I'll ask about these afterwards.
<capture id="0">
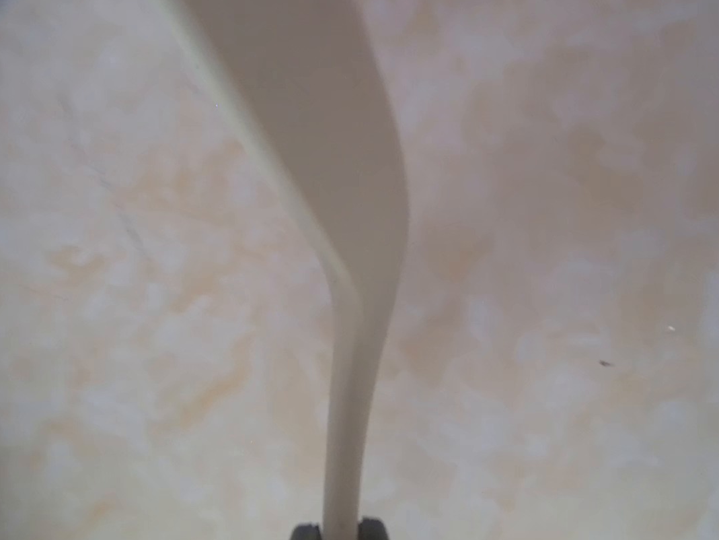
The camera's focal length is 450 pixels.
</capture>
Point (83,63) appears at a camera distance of 307 millimeters.
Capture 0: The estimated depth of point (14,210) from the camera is 310 millimeters.
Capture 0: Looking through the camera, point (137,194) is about 273 millimeters away.
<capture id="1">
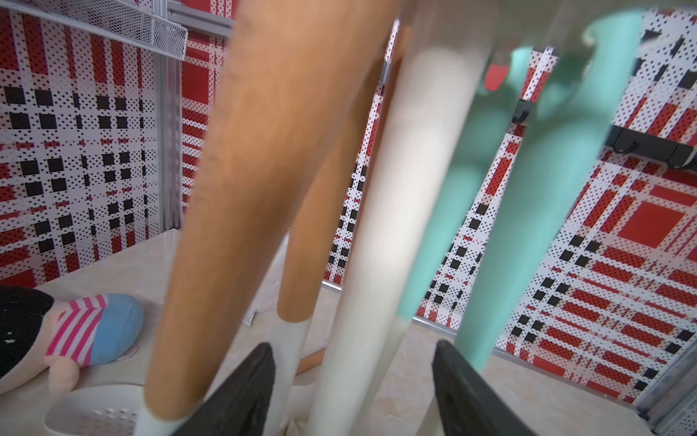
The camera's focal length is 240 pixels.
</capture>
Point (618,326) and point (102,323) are 909 millimeters apart.
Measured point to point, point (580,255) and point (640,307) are 156 millimeters apart.
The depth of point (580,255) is 495 millimeters.
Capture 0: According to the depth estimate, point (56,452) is 264 millimeters from the camera.
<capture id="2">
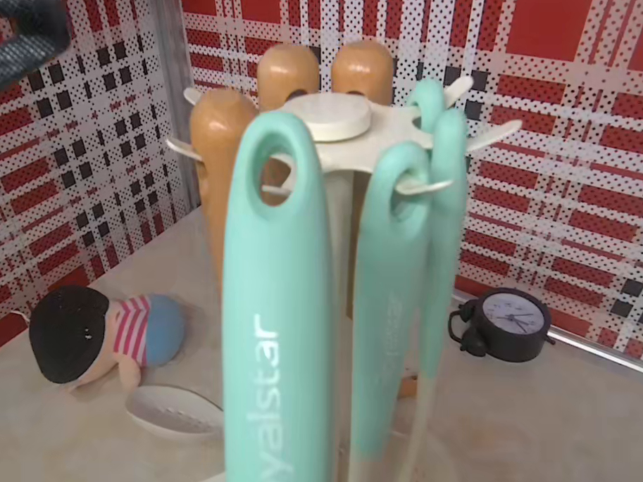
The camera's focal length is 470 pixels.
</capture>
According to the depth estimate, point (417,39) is 596 millimeters from the camera.
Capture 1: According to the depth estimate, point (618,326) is 515 millimeters from the camera.
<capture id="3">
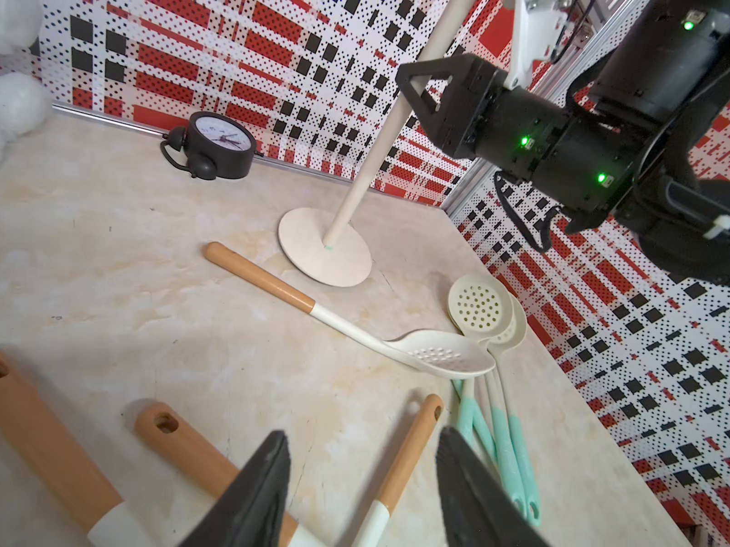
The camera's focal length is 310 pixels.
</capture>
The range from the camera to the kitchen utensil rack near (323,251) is 433 millimeters.
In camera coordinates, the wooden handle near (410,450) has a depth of 288 millimeters.
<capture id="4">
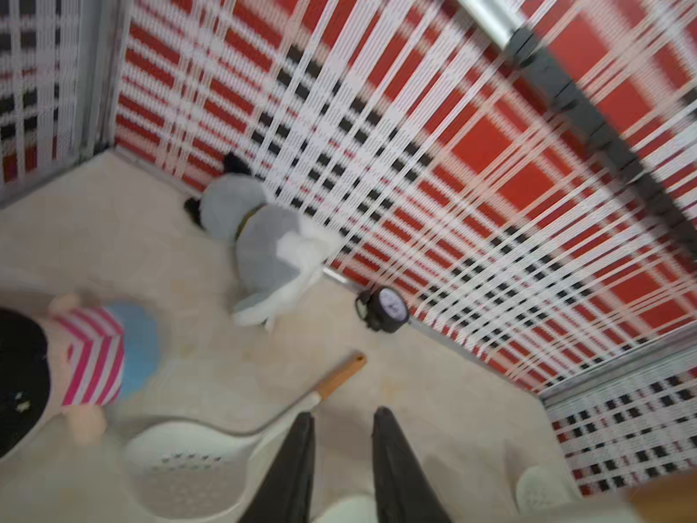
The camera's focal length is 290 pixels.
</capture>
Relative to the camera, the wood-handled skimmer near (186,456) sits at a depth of 293 millimeters.
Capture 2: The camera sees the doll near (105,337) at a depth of 529 millimeters.
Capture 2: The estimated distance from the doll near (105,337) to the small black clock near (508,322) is 495 millimeters.
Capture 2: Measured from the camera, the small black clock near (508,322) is 619 millimeters away.
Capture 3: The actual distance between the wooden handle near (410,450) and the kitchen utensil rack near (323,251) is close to 254 millimeters.
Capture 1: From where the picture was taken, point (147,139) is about 557 millimeters away.
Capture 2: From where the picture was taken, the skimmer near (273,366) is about 76 millimeters away.
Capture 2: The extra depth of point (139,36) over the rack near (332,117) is 580 millimeters.
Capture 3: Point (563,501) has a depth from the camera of 383 millimeters.
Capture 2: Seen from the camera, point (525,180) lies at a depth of 621 millimeters.
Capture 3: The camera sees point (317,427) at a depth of 277 millimeters.
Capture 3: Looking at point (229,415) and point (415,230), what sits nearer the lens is point (229,415).
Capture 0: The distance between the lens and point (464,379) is 195 millimeters.
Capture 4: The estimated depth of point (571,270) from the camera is 624 millimeters.
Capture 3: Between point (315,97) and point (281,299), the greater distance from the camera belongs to point (315,97).
